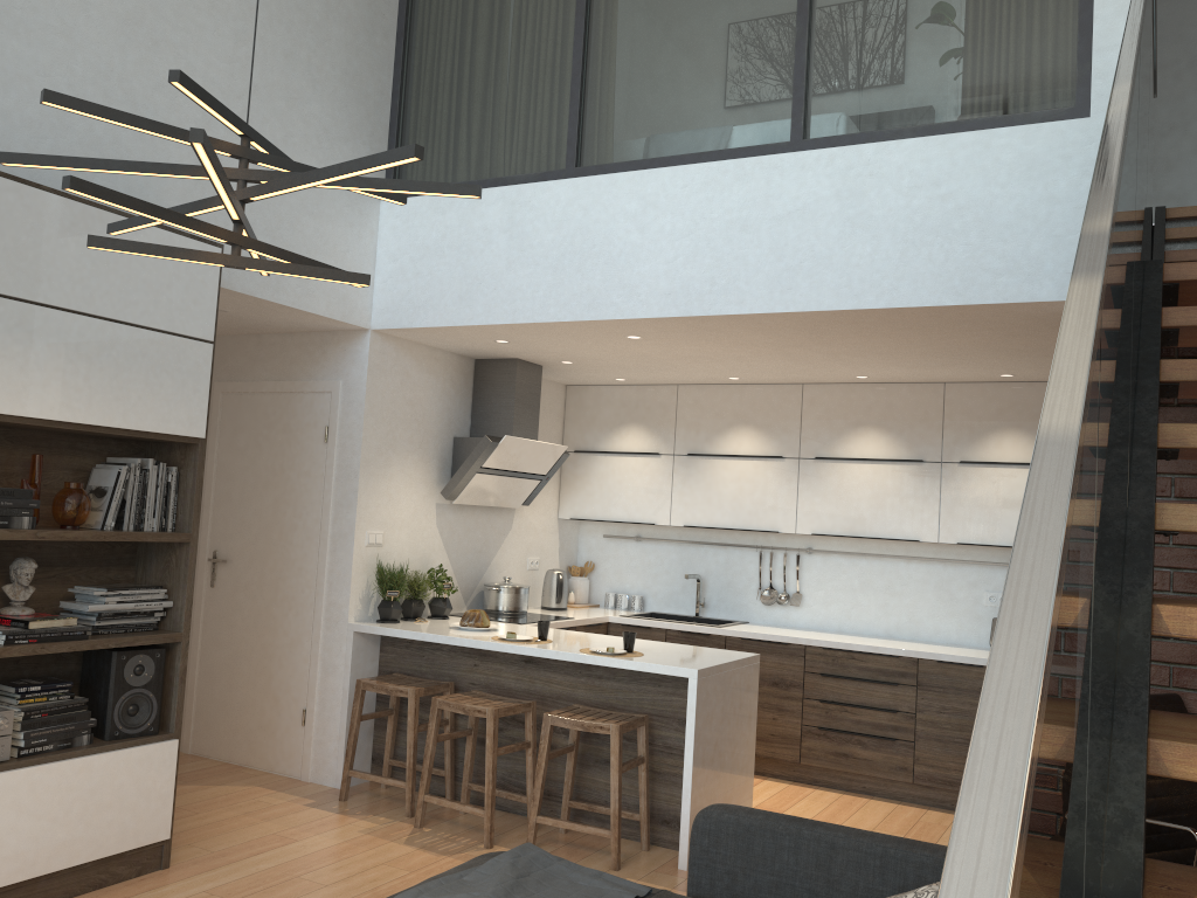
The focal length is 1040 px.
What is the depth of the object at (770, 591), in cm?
677.8
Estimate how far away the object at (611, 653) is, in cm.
486.6
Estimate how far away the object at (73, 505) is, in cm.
382.1
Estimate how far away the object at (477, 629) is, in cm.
548.8
